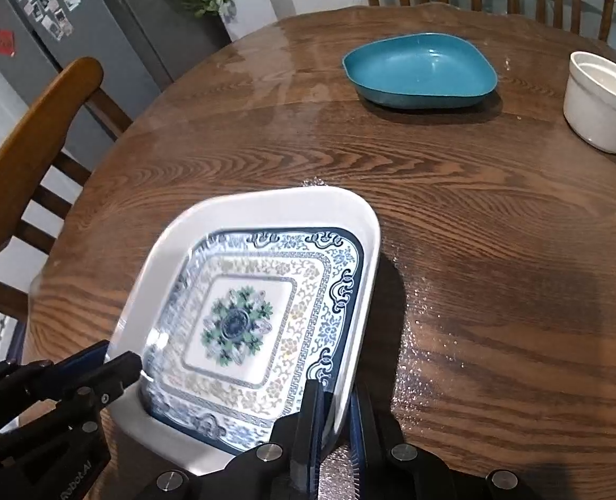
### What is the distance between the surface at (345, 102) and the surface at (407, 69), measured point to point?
7.6 cm

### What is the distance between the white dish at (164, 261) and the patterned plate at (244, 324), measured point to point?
7.7 cm

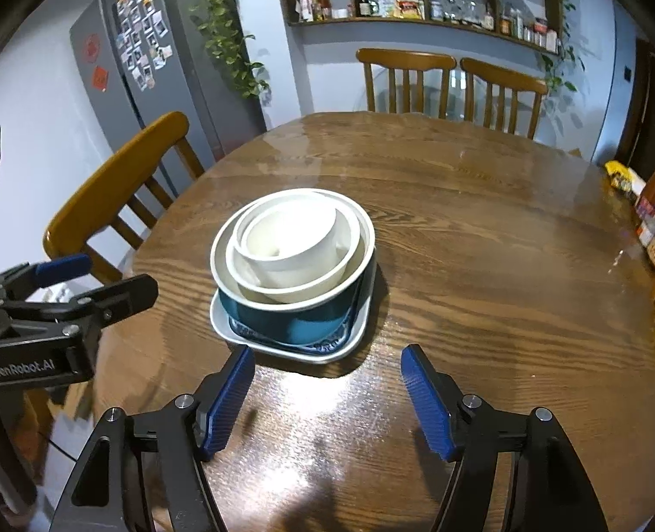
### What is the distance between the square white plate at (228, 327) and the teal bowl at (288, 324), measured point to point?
7.1 cm

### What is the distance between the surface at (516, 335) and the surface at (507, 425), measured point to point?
18.4 cm

